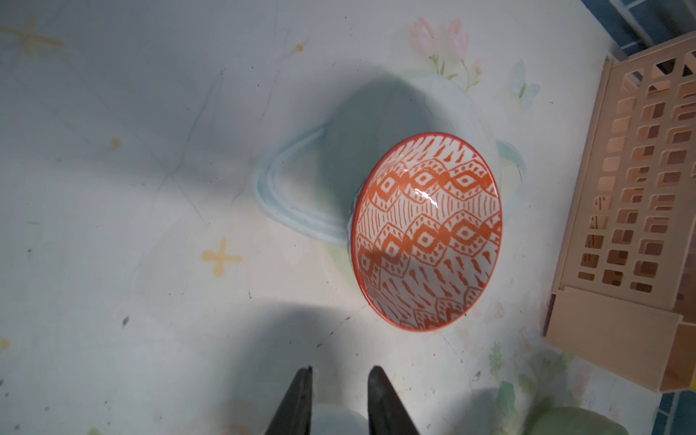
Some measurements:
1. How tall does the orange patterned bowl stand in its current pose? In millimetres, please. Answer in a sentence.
In this pose, the height of the orange patterned bowl is 55 millimeters.
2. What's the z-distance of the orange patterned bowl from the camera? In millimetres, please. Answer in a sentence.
The camera is separated from the orange patterned bowl by 202 millimeters.
